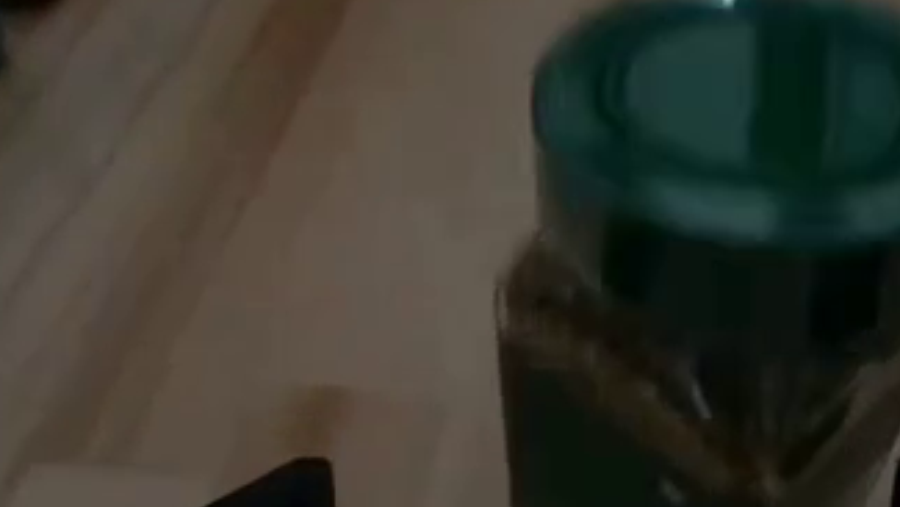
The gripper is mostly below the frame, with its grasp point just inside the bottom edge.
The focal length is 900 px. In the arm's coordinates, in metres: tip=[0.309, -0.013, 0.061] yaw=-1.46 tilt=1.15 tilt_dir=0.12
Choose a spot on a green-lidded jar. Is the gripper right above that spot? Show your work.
Green-lidded jar: at (738, 369)
Spot straight below the gripper: (623, 505)
Offset right in the picture ≈ 0.008 m
Offset up in the picture ≈ -0.007 m, after correcting for the viewing angle (in raw pixels, the point is above the landing spot)
Picture right, in the arm's axes = (cos(yaw), sin(yaw)) = (cos(-1.46), sin(-1.46)) = (0.111, -0.994)
Picture up, in the arm's axes = (-sin(yaw), cos(yaw)) = (0.994, 0.111)
Move = offset right · picture right + offset up · picture up = 0.008 · (0.111, -0.994) + (-0.007) · (0.994, 0.111) = (-0.006, -0.009) m
Target = tip + move = (0.309, -0.013) + (-0.006, -0.009) = (0.303, -0.022) m
Distance to move = √((-0.006)² + (-0.009)²) = 0.011 m
Lined up (within 0.02 m)? 0.011 < 0.02, so yes
